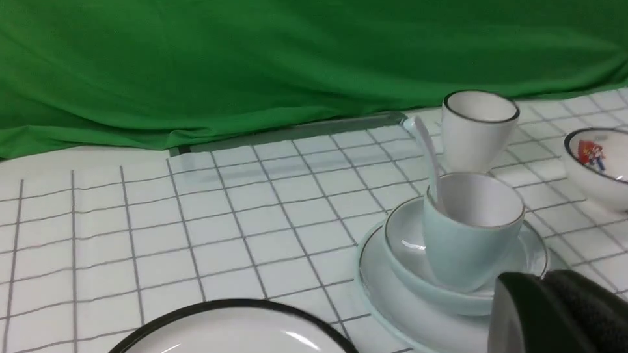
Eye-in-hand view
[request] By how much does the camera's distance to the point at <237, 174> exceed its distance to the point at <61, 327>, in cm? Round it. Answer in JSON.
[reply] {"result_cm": 19}
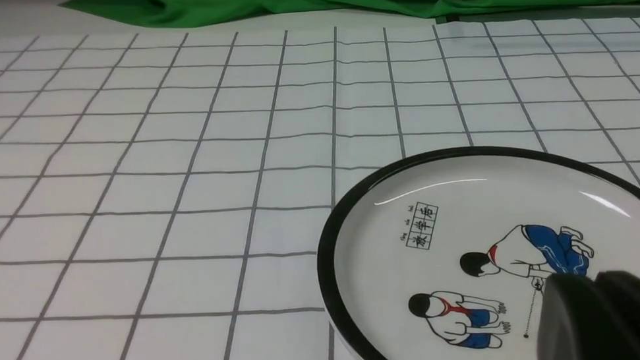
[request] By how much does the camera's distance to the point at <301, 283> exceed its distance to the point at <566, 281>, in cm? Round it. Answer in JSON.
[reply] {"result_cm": 20}
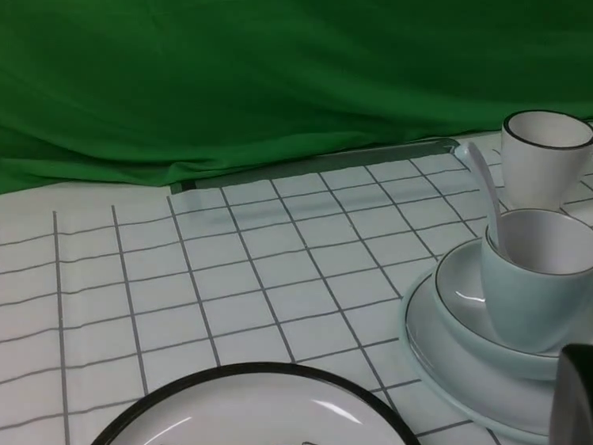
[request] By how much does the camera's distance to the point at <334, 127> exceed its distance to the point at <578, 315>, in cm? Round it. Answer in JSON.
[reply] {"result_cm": 27}
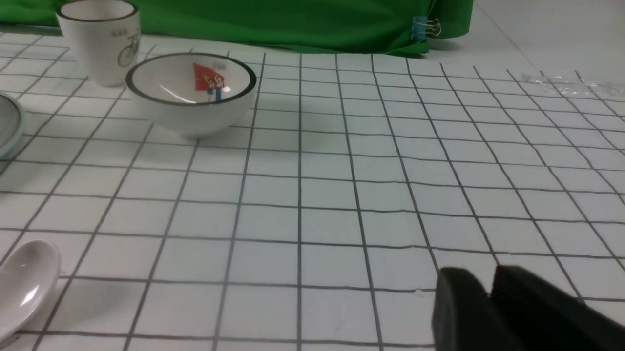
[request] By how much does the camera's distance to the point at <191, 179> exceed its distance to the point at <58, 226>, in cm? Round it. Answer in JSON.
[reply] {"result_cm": 6}
